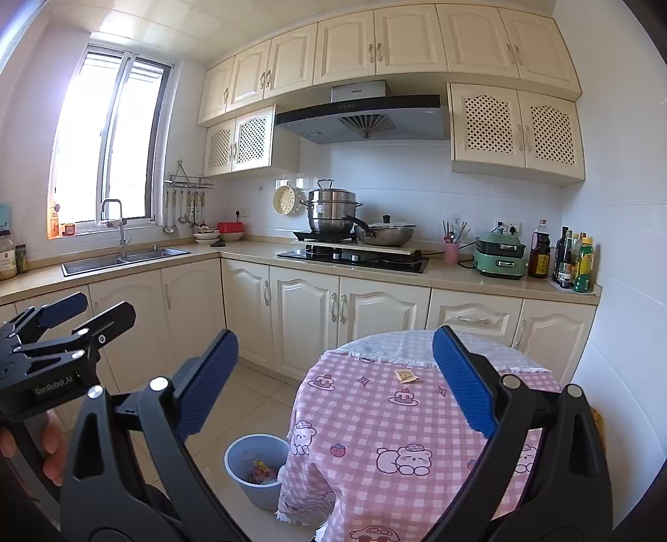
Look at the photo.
1. The grey plastic bin near (238, 454) or the round tabletop near (358, 421), farther from camera? Return JSON.
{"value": "grey plastic bin"}
2. Give an estimate of the distance between the grey plastic bin near (238, 454) and the small tan paper scrap near (405, 375). Answer in millimeters. Return JSON.
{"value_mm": 682}
3. How far into the scene is the small tan paper scrap near (405, 375), counting from the camera? Answer in millimeters. Return JSON.
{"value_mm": 481}
4. Is it more than 700mm from the camera to the point at (169, 281)? Return JSON.
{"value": true}
5. Give an estimate of the distance between the point at (175, 269) and the round tabletop near (358, 421). Answer in millimeters. Return JSON.
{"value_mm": 1220}
